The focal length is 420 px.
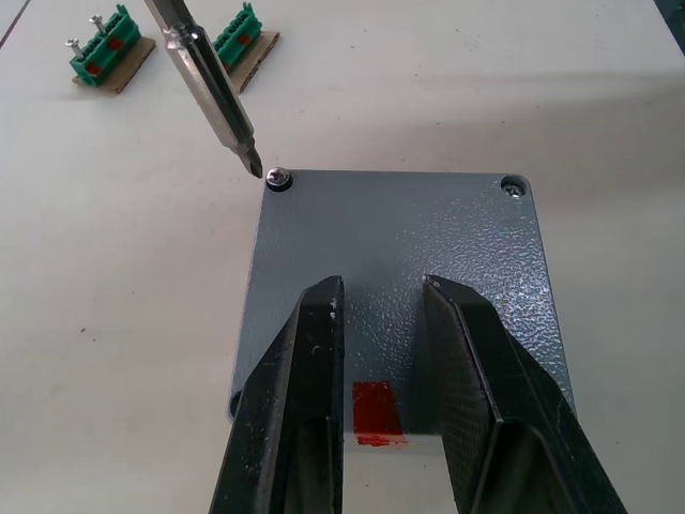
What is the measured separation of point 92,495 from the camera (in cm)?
14.0

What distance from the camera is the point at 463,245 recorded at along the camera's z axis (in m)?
0.11

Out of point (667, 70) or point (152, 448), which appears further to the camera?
point (667, 70)

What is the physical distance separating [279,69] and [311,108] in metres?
0.04

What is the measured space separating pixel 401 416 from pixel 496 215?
0.06m

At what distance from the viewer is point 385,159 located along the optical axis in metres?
0.21

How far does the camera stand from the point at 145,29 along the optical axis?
0.26 metres

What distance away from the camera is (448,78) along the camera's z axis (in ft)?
0.76

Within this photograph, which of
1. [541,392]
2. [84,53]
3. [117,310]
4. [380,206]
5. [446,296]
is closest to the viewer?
[541,392]

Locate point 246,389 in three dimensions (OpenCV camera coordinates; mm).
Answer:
(-15, 21, 66)

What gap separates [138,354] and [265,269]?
3.45 inches

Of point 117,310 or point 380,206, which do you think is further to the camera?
point 117,310

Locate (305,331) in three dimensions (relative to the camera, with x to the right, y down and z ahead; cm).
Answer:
(-0.7, 1.3, 7.2)

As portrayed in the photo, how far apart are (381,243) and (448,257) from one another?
18mm

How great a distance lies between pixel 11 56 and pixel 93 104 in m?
0.08

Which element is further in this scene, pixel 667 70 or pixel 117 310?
pixel 667 70

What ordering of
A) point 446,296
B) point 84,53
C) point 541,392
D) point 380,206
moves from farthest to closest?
point 84,53
point 380,206
point 446,296
point 541,392

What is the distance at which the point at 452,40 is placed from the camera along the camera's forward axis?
0.25 m

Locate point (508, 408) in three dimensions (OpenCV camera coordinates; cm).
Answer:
(2.3, 2.2, 5.9)

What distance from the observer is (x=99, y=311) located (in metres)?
0.17

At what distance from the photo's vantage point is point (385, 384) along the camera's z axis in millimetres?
92

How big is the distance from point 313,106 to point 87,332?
0.15 metres

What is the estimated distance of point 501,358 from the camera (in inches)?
2.61
